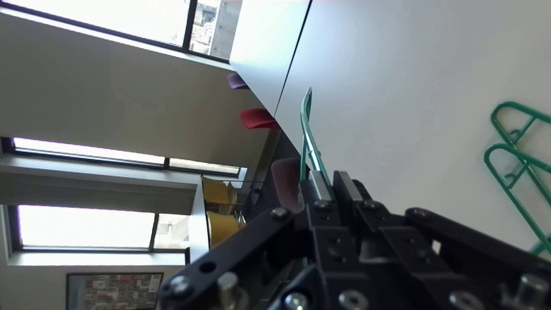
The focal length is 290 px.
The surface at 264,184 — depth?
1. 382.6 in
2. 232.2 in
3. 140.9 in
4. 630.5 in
3.
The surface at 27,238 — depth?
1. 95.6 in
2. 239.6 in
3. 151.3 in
3.
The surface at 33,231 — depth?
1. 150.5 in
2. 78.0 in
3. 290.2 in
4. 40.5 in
1.
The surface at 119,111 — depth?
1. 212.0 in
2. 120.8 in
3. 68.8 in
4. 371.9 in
2.
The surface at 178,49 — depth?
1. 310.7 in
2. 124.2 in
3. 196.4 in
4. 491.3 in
2.
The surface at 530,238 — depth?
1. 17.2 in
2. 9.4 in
1.
